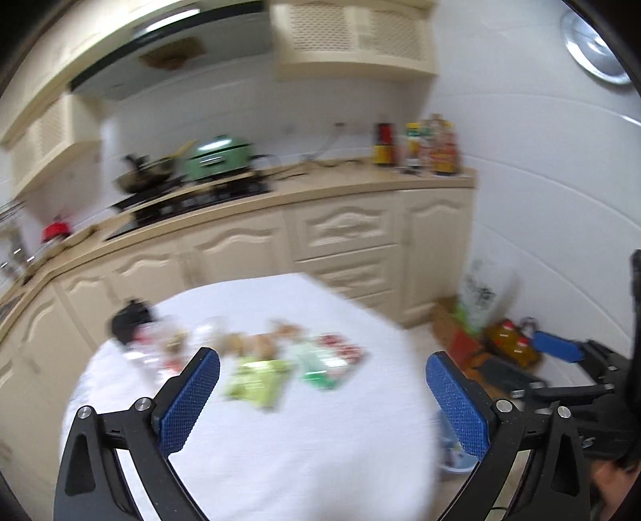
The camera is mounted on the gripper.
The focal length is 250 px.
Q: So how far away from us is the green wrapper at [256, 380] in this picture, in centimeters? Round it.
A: Roughly 29 cm.
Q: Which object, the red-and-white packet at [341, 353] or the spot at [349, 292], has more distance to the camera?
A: I'd go with the spot at [349, 292].
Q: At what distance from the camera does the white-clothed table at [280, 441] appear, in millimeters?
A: Roughly 223 mm from the viewpoint.
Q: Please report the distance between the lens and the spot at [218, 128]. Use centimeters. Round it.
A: 112 cm.
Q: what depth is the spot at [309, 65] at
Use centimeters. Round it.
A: About 82 cm.
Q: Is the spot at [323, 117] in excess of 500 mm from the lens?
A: yes
